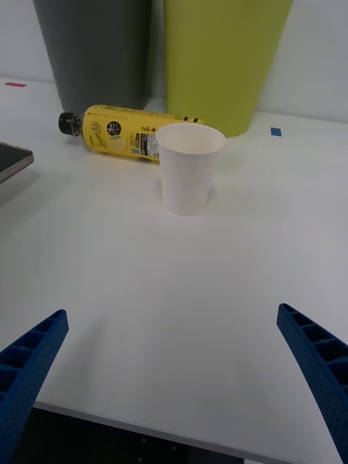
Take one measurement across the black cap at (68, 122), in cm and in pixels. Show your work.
Real span: about 3.0 cm
Opposite edges: (68, 112), (68, 134)
Apparent span = 134 - 112 = 22 px
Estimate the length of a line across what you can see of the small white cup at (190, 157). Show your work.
Real span: about 10.1 cm
Opposite edges: (190, 123), (190, 214)
Apparent span = 214 - 123 = 91 px
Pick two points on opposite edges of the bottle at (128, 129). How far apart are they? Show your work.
Real span: about 6.0 cm
Opposite edges: (125, 155), (132, 110)
Apparent span = sqrt((132 - 125)^2 + (155 - 110)^2) = 46 px
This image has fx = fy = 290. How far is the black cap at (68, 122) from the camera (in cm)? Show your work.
Distance = focal length * real span / apparent span = 290 * 3.0 / 22 = 39.5 cm
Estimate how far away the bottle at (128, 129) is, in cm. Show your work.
Distance = focal length * real span / apparent span = 290 * 6.0 / 46 = 37.8 cm
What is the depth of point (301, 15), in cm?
49.2
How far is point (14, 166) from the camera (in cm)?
30.7
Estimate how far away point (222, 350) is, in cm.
21.1
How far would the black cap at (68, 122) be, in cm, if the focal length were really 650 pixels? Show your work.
Distance = focal length * real span / apparent span = 650 * 3.0 / 22 = 88.6 cm
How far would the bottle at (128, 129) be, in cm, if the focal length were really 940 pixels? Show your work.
Distance = focal length * real span / apparent span = 940 * 6.0 / 46 = 122.6 cm
